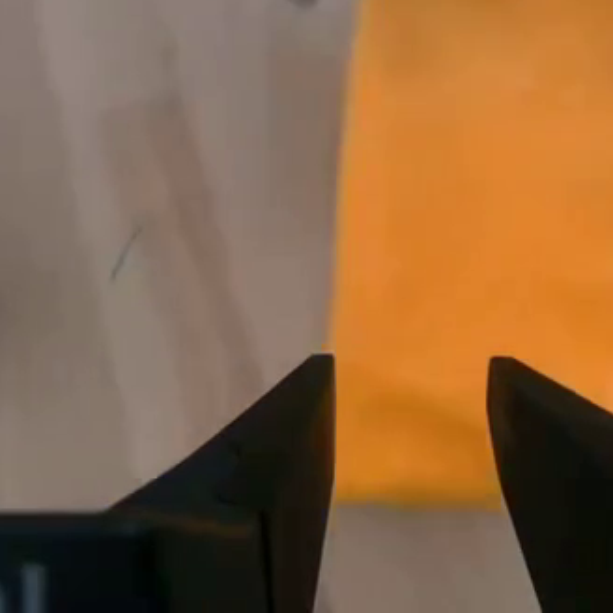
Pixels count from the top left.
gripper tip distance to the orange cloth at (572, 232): 123mm
